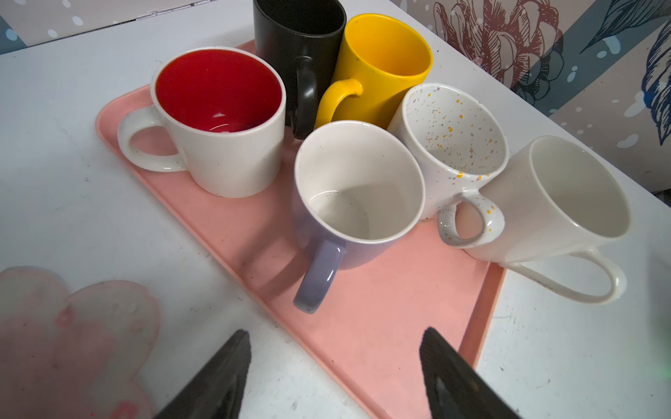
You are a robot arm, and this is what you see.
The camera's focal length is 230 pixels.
Need depth of the spot at (562, 108) from the camera. I need it in centimetres.
Approximately 43.7 cm.
i need the depth for the spot at (420, 287)
I need it in centimetres.
Close to 21.9 cm.
Tell me the distance from the viewpoint to the spot at (447, 49). I need it in centimetres.
Roughly 42.8 cm.
I want the one farther from the camera, the spot at (273, 163) or the spot at (259, 395).
My answer is the spot at (273, 163).
How much is the distance from the spot at (273, 163) to the spot at (518, 159), in centimetres?
Somewhere around 19.4 cm.
What is the direct line distance between the spot at (420, 287) and the spot at (85, 325), in centimetres?
It comes to 25.3 cm.
